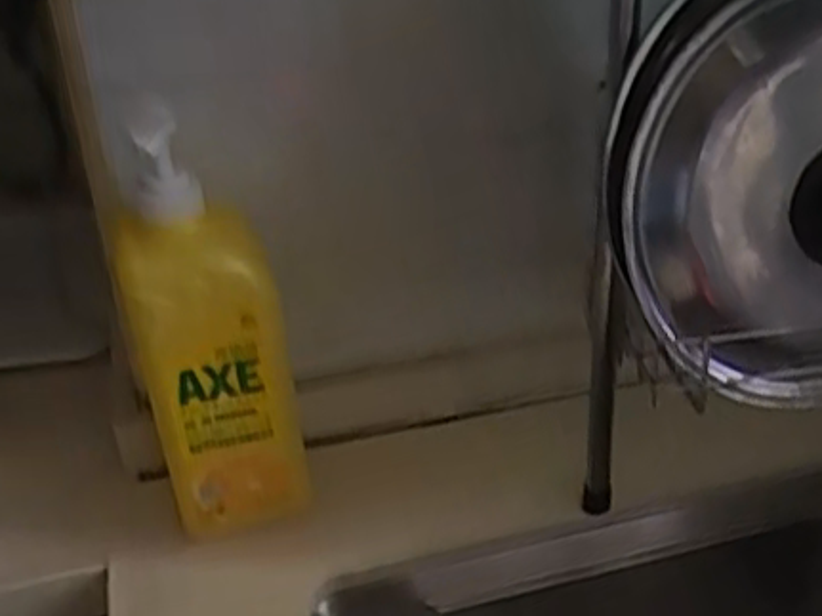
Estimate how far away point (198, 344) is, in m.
0.613
